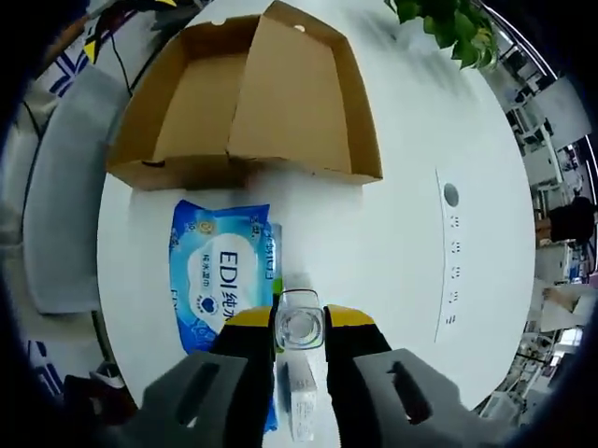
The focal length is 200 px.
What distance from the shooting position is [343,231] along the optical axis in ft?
0.763

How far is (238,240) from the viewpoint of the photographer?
18.4 centimetres

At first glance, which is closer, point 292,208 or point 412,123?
point 292,208

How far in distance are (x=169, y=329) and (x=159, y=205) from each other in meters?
0.171

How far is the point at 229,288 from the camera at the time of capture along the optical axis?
0.580 ft

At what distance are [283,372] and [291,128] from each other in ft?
0.964

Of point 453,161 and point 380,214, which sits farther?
point 453,161

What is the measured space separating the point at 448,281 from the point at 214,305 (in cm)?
33.1

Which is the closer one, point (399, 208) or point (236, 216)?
point (236, 216)

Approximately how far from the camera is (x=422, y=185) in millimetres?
254

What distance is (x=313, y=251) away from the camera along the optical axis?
0.226 metres

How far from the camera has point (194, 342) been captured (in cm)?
16.4

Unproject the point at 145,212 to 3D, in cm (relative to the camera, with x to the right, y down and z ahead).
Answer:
(-21.5, -1.2, 21.3)

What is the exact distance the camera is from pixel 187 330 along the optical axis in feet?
0.543

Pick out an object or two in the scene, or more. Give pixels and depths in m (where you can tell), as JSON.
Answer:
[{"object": "round cable port", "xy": [451, 193]}, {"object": "wipes pack", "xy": [220, 272], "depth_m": 0.178}, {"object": "grey chair", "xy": [55, 187]}, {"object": "box", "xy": [252, 93], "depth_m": 0.160}]

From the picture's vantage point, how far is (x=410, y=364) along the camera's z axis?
0.045 meters

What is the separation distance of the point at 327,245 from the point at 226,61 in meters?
0.368

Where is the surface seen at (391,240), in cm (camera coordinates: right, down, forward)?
(12.1, 2.6, 23.7)
